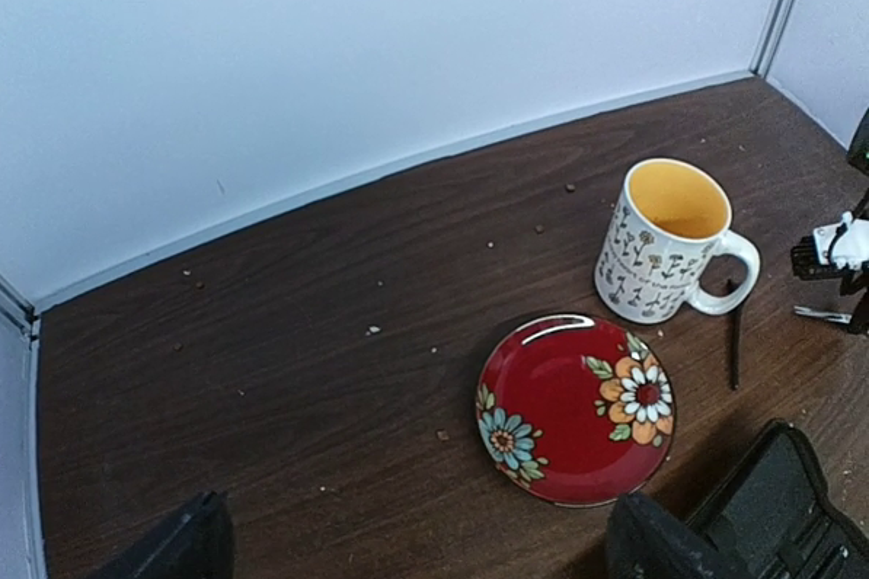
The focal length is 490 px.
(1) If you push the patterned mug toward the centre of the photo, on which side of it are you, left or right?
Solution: right
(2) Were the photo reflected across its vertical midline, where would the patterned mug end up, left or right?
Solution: left
